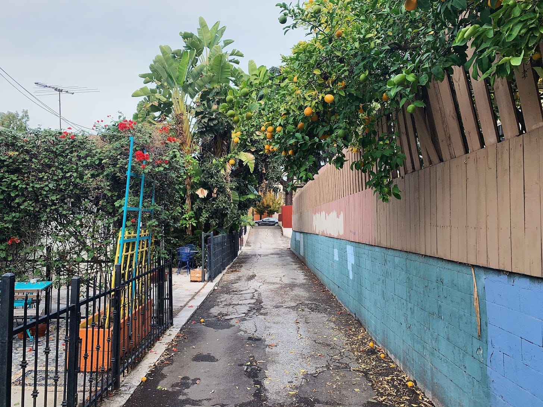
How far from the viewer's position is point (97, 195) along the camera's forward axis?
674 centimetres

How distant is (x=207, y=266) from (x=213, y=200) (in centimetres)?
350

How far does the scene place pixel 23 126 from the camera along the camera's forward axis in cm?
736

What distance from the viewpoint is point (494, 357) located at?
3.01 m

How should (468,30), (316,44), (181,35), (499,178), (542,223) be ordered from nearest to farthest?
(468,30) < (542,223) < (499,178) < (316,44) < (181,35)

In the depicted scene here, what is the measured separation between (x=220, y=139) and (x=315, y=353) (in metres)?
12.4

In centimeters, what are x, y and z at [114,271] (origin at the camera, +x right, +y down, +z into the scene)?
(-247, 107, 623)

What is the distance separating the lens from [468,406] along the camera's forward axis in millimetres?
3383

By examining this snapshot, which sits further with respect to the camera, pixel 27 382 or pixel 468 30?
pixel 27 382

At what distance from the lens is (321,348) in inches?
241

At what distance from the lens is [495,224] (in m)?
3.00

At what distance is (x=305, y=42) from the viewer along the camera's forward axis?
3852 millimetres

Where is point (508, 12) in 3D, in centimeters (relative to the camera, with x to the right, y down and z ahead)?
(119, -96, 200)

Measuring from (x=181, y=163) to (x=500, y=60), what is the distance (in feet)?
19.7

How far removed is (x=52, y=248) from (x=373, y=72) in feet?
20.8

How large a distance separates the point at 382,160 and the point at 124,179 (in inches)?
173

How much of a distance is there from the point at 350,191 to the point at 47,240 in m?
5.98

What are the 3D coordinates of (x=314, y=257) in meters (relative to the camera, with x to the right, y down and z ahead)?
(1.55, 1.97, 14.44)

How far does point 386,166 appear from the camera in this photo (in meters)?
4.50

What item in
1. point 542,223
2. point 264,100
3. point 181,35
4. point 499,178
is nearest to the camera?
point 542,223

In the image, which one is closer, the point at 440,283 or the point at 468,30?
the point at 468,30

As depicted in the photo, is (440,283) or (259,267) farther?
(259,267)

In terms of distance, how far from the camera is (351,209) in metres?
8.24
